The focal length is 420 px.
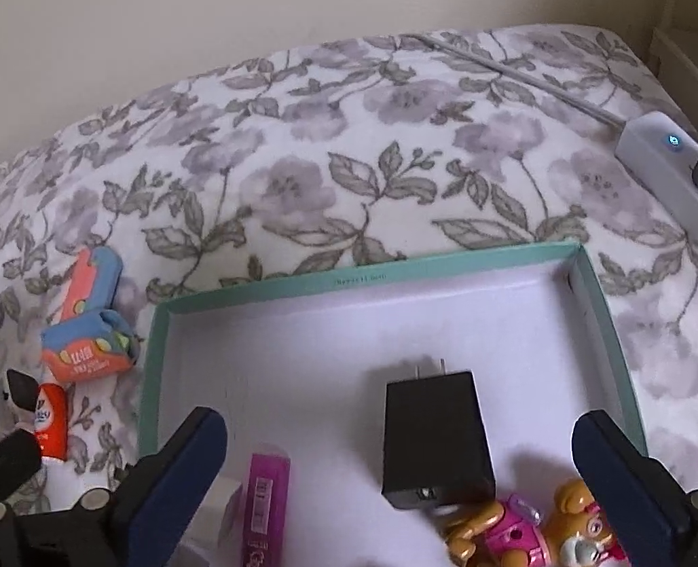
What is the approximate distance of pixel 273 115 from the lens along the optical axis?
0.333m

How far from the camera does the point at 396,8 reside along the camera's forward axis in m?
0.368

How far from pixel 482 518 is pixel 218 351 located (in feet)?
0.531

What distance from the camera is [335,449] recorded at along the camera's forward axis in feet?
0.619

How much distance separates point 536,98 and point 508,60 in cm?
6.5

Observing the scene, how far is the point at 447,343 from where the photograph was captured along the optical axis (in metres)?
0.205

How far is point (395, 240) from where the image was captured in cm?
24.6

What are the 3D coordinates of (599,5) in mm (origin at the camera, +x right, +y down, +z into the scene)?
(277, -326, 338)

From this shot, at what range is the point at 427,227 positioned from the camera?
246 millimetres

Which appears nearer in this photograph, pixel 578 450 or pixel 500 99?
pixel 578 450

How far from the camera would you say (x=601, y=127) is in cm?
26.5

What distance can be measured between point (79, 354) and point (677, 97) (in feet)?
1.996

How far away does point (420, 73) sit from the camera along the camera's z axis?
1.076 ft

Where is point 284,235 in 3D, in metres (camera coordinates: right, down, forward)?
(-0.041, -0.030, 0.261)

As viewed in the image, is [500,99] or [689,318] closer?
[689,318]

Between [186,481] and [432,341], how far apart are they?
14.8 cm

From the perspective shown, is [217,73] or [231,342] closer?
[231,342]
